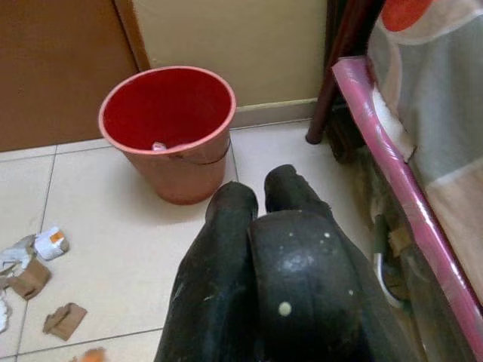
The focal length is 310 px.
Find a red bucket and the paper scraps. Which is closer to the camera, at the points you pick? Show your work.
Red bucket: at (168, 128), depth ~ 85.1 cm
Paper scraps: at (30, 279), depth ~ 71.8 cm
Comparison: 71.8 < 85.1
Answer: paper scraps
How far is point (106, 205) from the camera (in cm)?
83.8
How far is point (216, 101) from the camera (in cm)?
73.5
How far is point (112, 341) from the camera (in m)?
0.66
